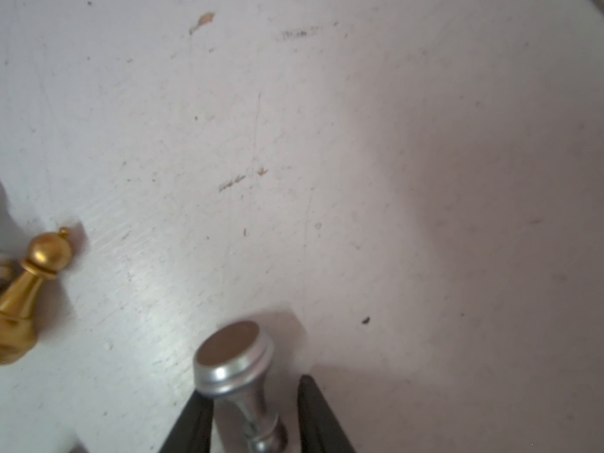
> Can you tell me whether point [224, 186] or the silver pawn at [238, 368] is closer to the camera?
The silver pawn at [238, 368].
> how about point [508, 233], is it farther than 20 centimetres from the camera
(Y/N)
N.
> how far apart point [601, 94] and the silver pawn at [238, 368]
14.0 centimetres.
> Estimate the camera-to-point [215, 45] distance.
10.3 centimetres.
